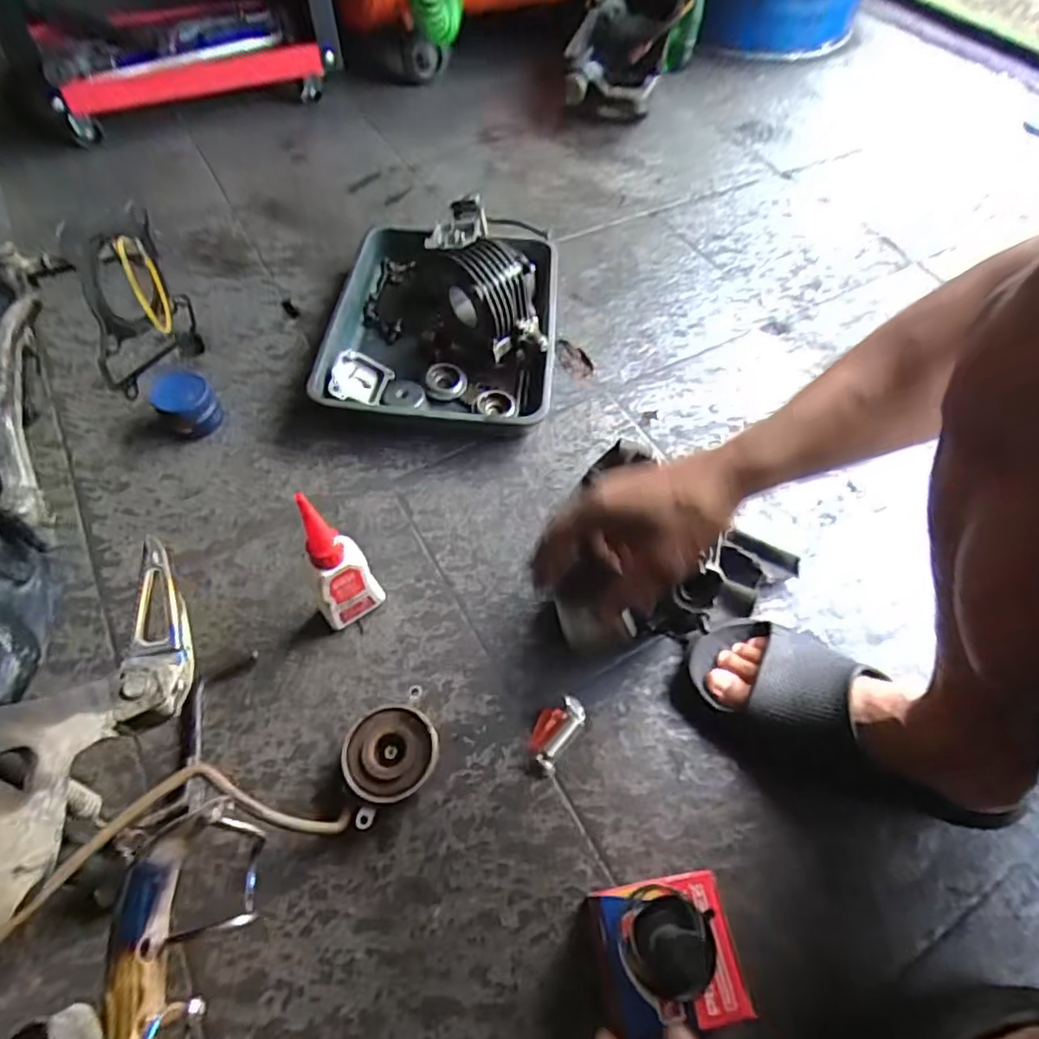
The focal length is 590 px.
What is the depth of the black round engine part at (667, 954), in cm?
38.1
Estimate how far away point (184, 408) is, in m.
0.67
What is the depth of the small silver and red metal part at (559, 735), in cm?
52.1
